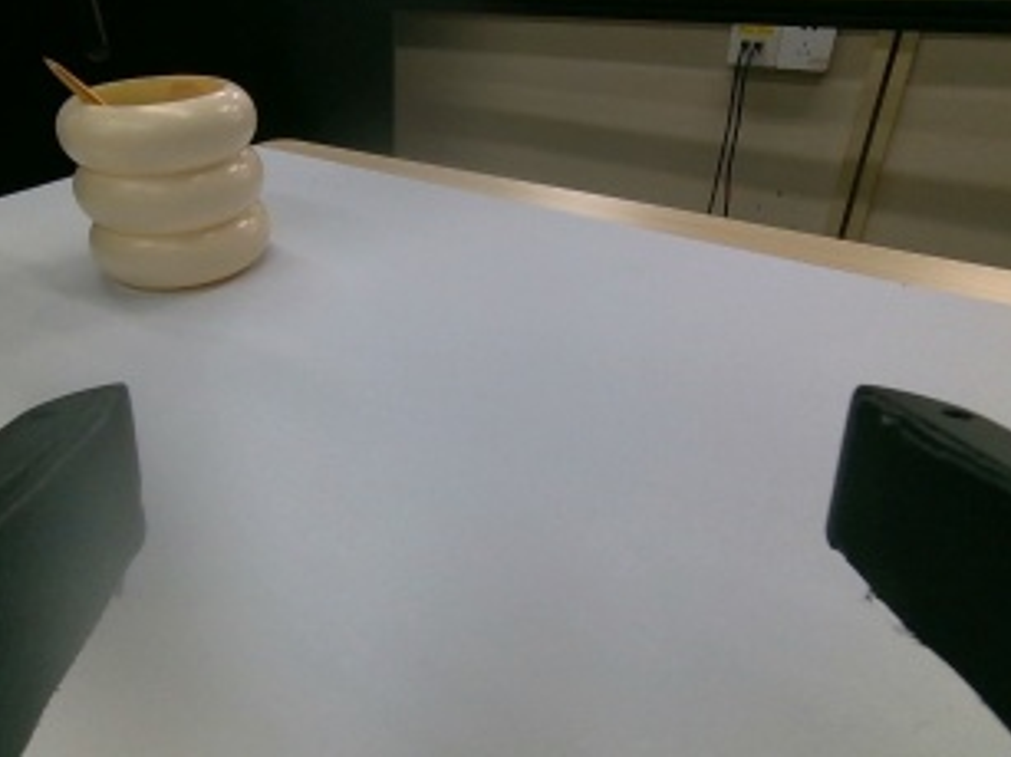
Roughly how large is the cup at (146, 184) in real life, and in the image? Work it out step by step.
Physical size ~ 9.8 cm
Opposite edges: (74, 193), (260, 171)
Size in the image = sqrt((260 - 74)**2 + (193 - 171)**2) = 187 px
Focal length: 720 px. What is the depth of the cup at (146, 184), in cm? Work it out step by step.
Distance = focal length * physical size / size in the image = 720 * 9.8 / 187 = 37.7 cm
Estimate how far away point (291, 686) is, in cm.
19.0
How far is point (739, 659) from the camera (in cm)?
19.1
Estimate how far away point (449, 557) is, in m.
0.226
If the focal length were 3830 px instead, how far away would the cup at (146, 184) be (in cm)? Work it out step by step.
Distance = focal length * physical size / size in the image = 3830 * 9.8 / 187 = 200.7 cm
